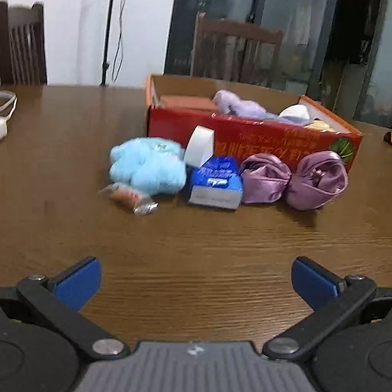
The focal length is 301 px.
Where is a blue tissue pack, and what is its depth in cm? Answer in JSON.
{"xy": [217, 182], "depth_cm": 30.9}
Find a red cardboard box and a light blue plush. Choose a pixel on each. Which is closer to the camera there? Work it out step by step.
Red cardboard box: at (279, 142), depth ≈ 39.7 cm
Light blue plush: at (146, 167), depth ≈ 30.7 cm
Compare the depths: 30.7 < 39.7
Closer: light blue plush
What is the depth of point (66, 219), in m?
0.262
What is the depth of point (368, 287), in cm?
8.5
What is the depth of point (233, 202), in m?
0.308
